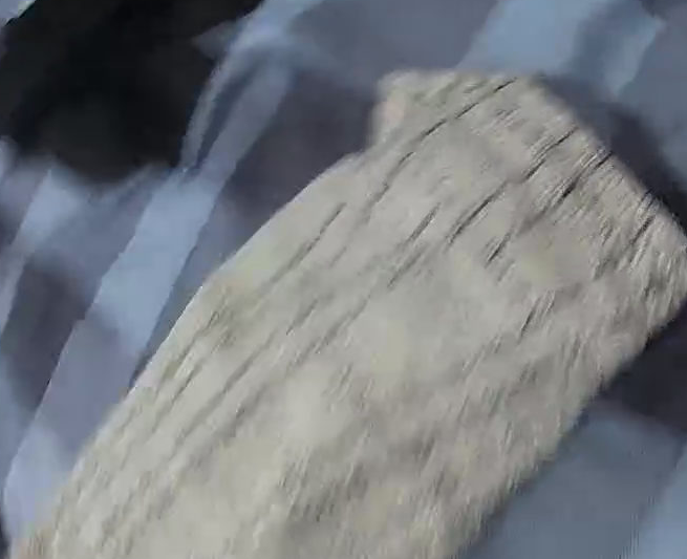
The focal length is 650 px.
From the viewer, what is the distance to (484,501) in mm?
177

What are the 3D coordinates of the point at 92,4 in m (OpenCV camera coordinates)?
(-0.174, -0.194, 0.395)

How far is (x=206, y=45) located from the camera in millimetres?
343

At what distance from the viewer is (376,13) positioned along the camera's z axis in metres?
0.262

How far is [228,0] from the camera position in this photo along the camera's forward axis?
1.114ft

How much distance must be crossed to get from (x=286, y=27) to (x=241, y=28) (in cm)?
3.8

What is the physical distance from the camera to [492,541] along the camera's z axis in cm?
17.6

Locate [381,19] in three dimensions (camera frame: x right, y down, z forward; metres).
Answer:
(0.013, -0.111, 0.259)

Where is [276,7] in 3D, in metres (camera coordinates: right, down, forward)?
(-0.037, -0.140, 0.311)

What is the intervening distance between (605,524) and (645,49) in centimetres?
14.5

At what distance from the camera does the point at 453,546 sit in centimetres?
17.9

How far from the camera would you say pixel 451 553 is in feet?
0.587

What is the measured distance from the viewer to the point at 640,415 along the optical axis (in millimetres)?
159

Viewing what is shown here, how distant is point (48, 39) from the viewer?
1.403 feet
